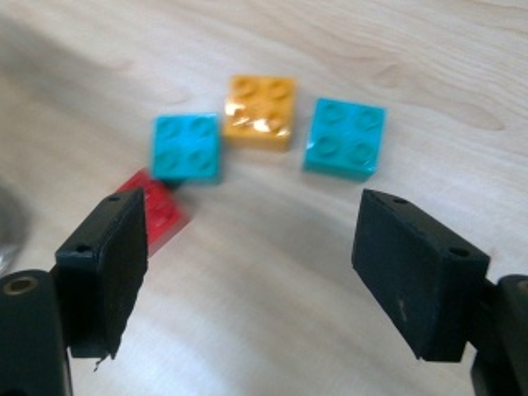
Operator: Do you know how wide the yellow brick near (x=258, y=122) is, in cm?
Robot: That'd be about 3.2 centimetres.
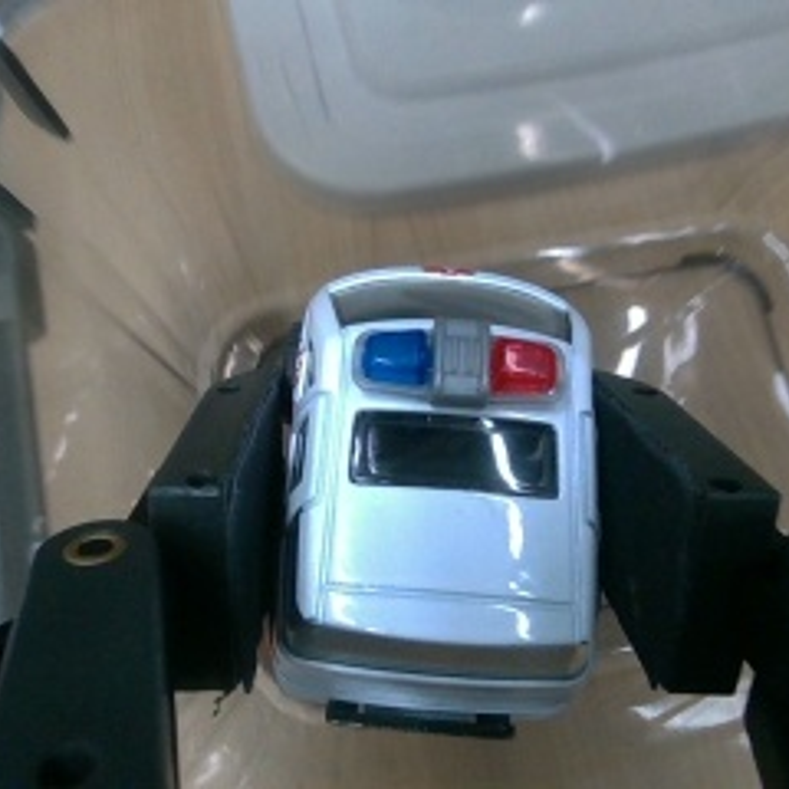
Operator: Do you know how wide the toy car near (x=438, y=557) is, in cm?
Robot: That'd be about 3.7 centimetres.
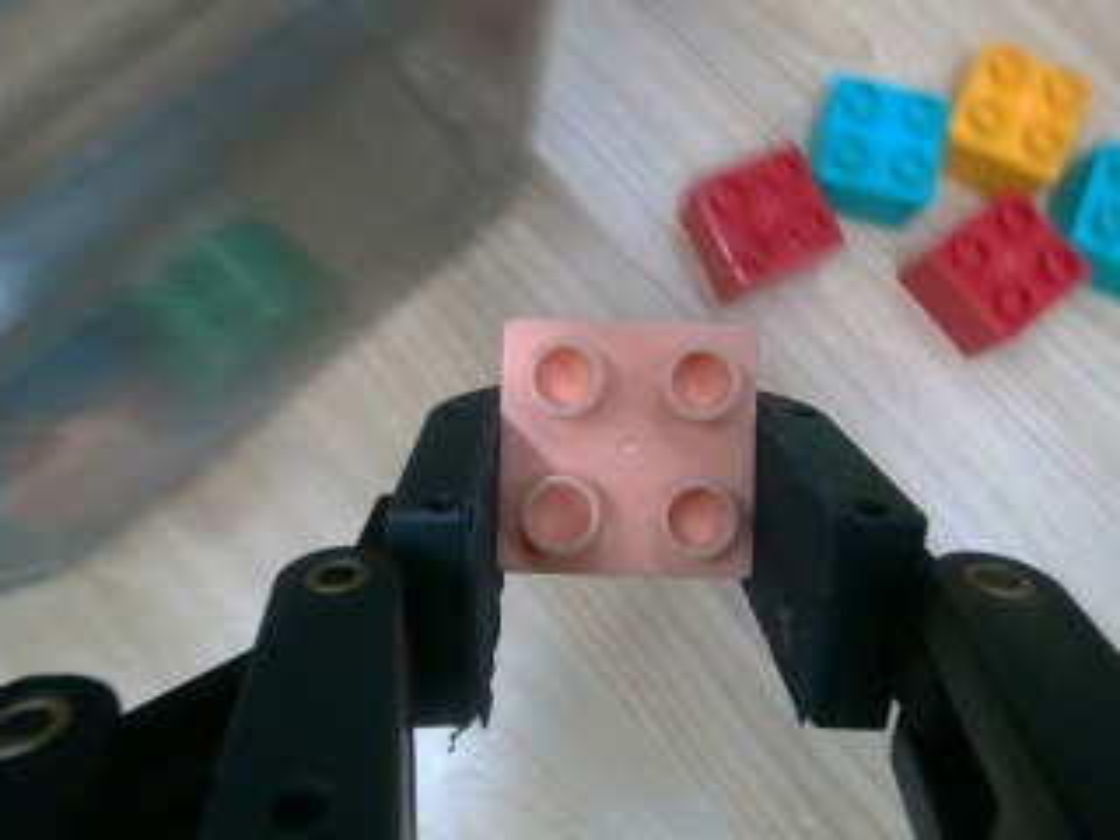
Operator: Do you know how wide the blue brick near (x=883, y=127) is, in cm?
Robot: That'd be about 3.3 centimetres.
